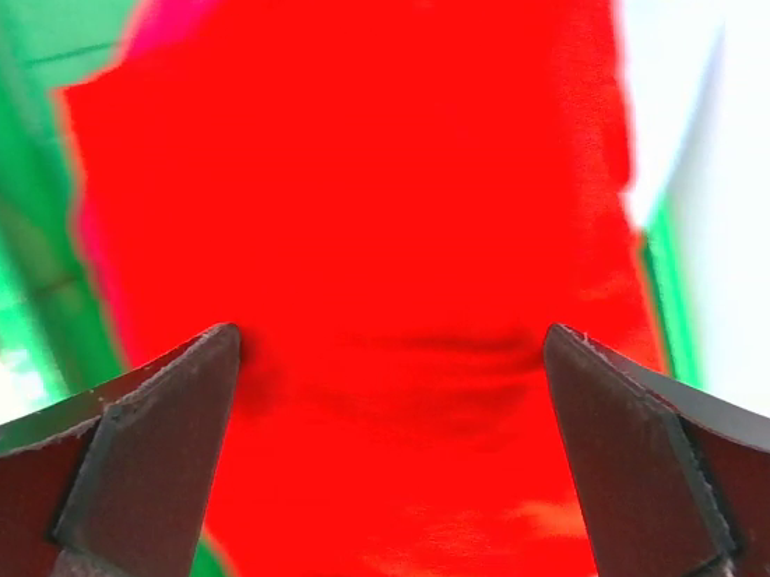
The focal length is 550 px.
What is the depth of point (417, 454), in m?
0.166
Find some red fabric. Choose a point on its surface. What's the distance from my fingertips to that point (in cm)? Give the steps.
Where the fingertips would meet: at (388, 337), depth ≈ 14.9 cm
Red fabric: at (369, 172), depth ≈ 16.6 cm
Forward = object depth − fingertip depth = 16.6 − 14.9 = 1.7 cm
Right of the fingertips ≈ -0.6 cm
Down from the fingertips ≈ -4.8 cm
Straight-line distance = √(forward² + right² + down²) = √(1.7² + (-0.6)² + (-4.8)²) = 5.1 cm
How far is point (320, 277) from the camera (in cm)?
16.5
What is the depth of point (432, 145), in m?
0.169
